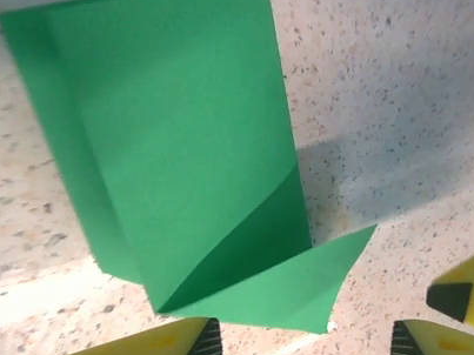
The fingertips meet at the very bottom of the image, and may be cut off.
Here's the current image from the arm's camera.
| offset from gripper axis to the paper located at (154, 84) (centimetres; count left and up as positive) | [+4.6, +3.3] |
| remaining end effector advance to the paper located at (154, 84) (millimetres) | 67 |
